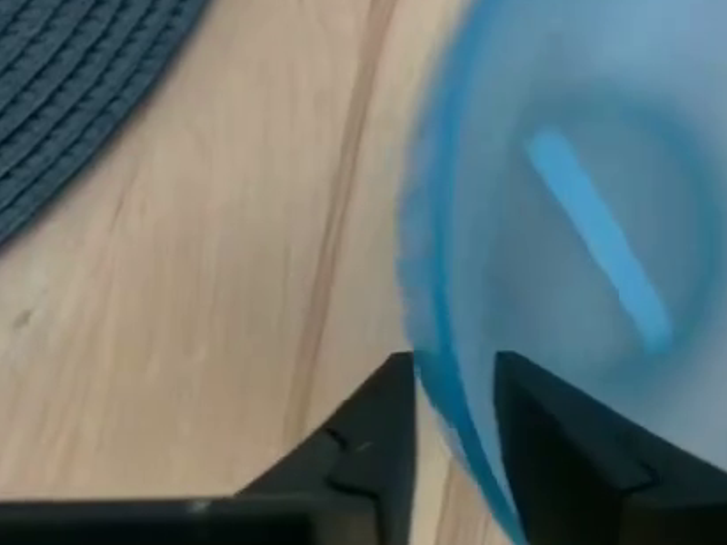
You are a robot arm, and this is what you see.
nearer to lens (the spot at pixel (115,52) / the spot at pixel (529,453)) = spot at pixel (529,453)
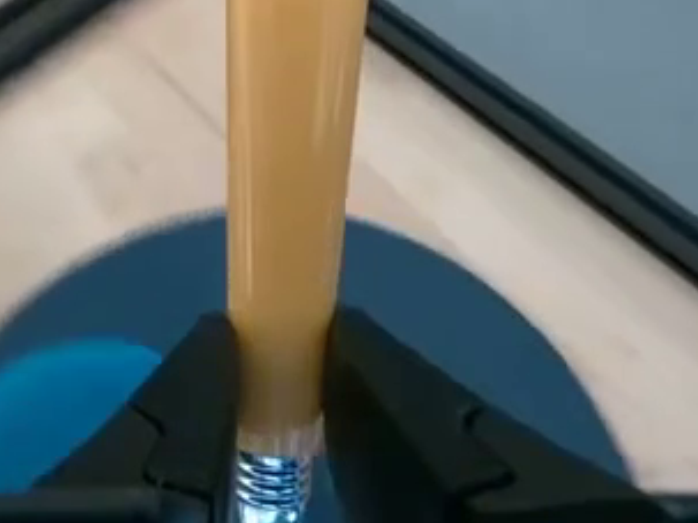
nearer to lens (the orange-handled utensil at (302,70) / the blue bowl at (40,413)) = orange-handled utensil
